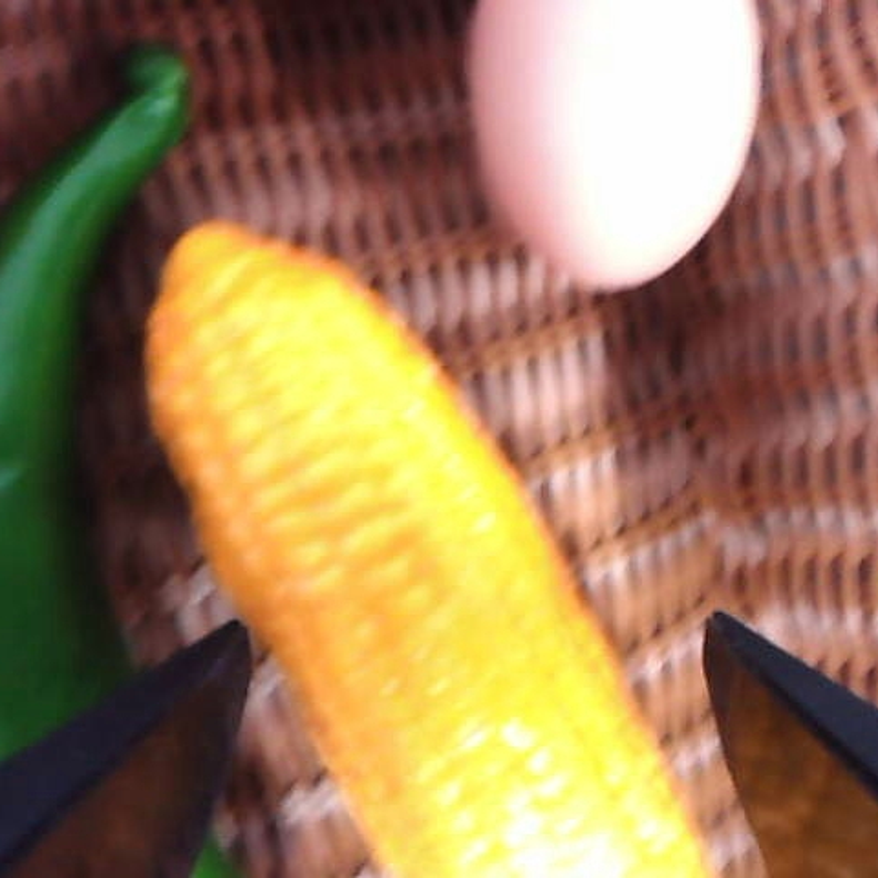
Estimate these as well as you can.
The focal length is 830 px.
Lateral shift needed to align the end effector with the corn at (414, 606)? A rough figure will do. Say it as you would aloud. -> left one centimetre
Exercise: find the lateral displacement from the fingertips to the peach-pink ball at (613, 128). A rough figure will do. Say it as you would aloud. -> right two centimetres
To center the brown wicker basket at (833, 476) on the gripper's axis, what sideways and vertical motion is required? A rough figure will do. Say it as you would aloud. -> right six centimetres, up one centimetre
What is the lateral distance, with direction, from the gripper tips to the long green pepper at (10, 460)? A rough figure will do. Say it as you would aloud. -> left seven centimetres
